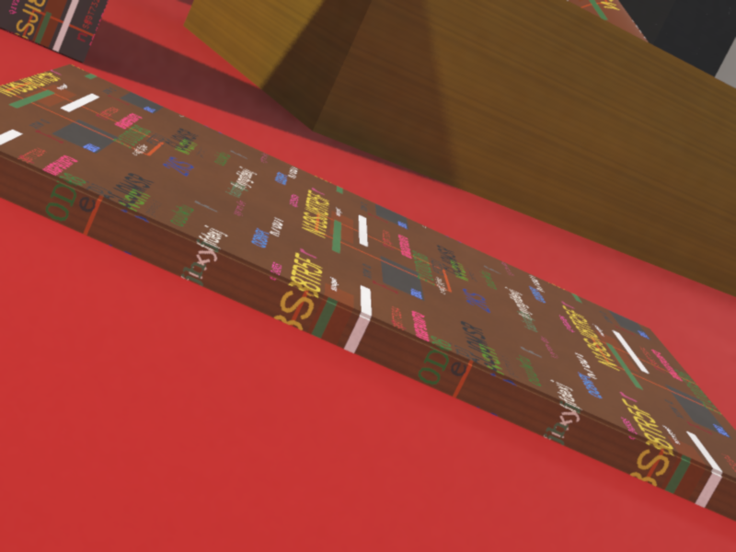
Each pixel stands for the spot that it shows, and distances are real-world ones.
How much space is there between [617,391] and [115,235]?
146mm

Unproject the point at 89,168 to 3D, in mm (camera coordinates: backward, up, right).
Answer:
(-311, 27, -71)

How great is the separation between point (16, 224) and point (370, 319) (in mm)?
86

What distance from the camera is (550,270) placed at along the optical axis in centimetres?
56.6

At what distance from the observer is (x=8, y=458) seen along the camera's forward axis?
0.175 metres

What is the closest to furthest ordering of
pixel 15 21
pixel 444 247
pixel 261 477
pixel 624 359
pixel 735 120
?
pixel 261 477, pixel 624 359, pixel 444 247, pixel 15 21, pixel 735 120

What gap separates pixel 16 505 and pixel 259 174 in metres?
0.253

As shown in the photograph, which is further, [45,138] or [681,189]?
[681,189]

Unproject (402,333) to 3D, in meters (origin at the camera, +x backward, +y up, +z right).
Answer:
(-0.301, -0.014, 0.008)

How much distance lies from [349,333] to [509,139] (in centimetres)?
42.0

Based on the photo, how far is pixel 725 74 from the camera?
160.80 inches

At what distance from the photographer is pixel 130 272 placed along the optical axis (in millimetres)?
281

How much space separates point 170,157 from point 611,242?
1.457ft

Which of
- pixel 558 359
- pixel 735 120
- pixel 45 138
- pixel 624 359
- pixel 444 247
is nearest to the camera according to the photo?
pixel 45 138

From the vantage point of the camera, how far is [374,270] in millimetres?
350

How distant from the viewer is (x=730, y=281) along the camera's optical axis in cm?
81.3

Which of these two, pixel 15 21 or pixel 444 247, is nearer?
pixel 444 247

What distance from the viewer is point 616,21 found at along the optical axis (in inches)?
33.86

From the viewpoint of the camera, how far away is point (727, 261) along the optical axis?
0.805 m

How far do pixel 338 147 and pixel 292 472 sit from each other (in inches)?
16.95

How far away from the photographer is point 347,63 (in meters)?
0.642

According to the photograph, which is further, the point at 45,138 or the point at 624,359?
the point at 624,359

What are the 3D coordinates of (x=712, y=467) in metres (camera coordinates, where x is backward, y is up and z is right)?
(-0.310, -0.049, 0.087)
